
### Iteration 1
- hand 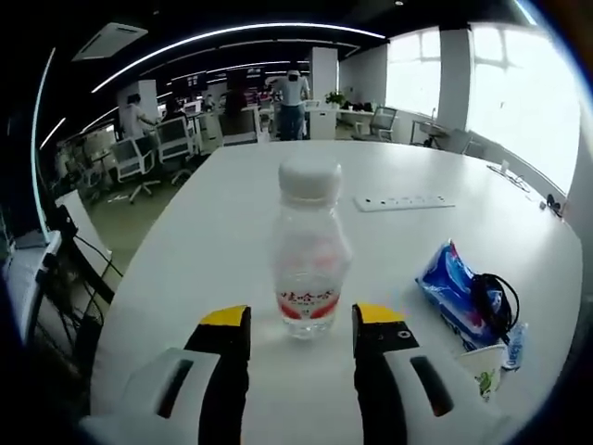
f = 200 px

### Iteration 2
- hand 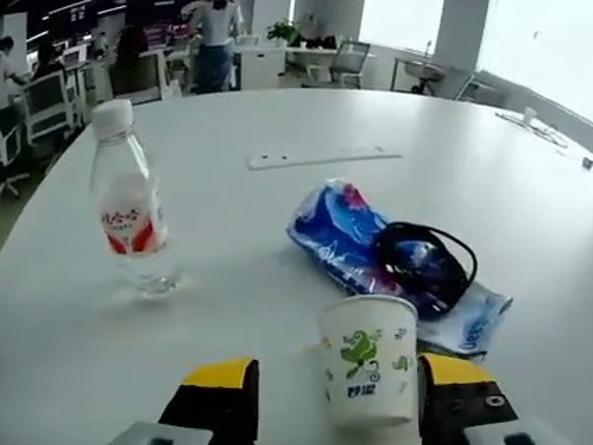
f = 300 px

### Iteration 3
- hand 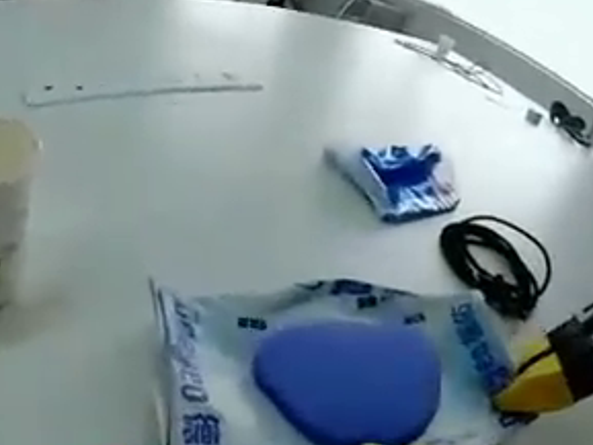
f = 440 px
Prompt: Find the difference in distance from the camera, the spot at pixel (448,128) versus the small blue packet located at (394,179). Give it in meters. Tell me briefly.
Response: By about 0.283 m.

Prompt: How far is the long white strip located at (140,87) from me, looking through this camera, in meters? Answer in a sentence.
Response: It's about 0.431 m away.

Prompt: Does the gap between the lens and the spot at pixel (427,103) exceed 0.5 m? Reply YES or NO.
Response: YES

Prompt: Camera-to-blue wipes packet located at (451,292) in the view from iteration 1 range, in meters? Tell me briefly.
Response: Roughly 0.180 m.

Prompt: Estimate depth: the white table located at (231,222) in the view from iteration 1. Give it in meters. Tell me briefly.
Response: 0.349 m from the camera.

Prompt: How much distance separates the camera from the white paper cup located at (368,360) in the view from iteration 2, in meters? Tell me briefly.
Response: Estimated at 0.155 m.

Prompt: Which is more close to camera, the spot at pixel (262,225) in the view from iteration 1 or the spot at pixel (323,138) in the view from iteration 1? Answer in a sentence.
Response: The spot at pixel (262,225) in the view from iteration 1 is in front.

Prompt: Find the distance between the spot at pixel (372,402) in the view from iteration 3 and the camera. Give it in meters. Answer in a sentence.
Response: That's 0.194 m.

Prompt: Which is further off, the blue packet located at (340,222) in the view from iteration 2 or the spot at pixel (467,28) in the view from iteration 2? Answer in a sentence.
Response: My answer is the spot at pixel (467,28) in the view from iteration 2.

